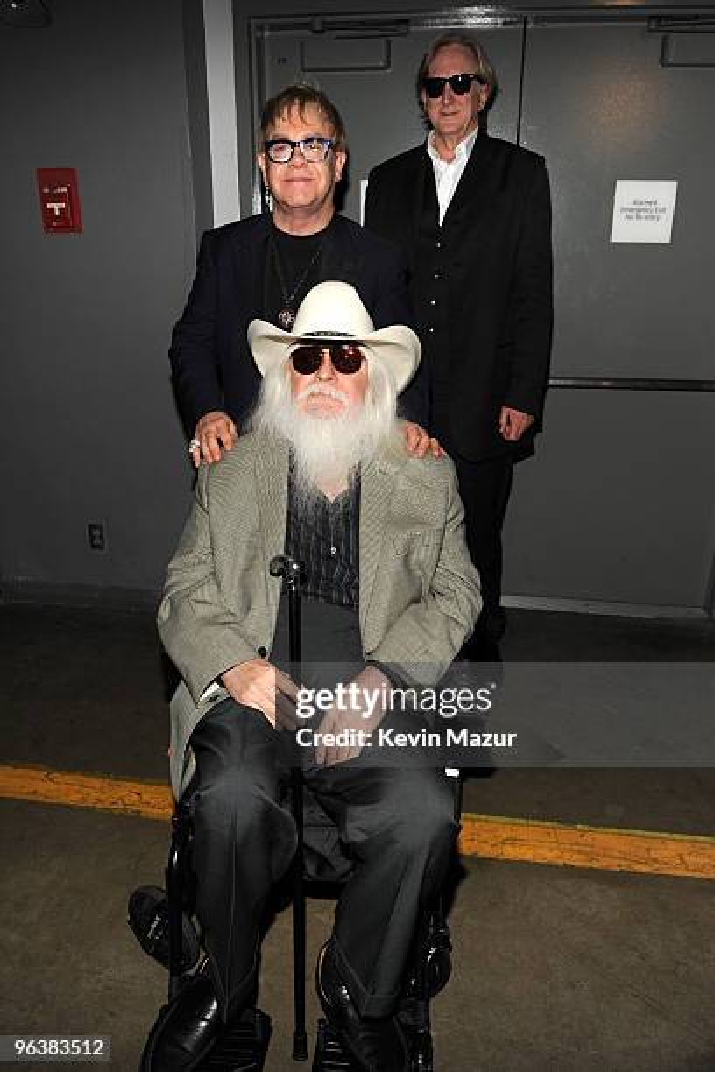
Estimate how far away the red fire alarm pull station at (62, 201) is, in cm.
383.0
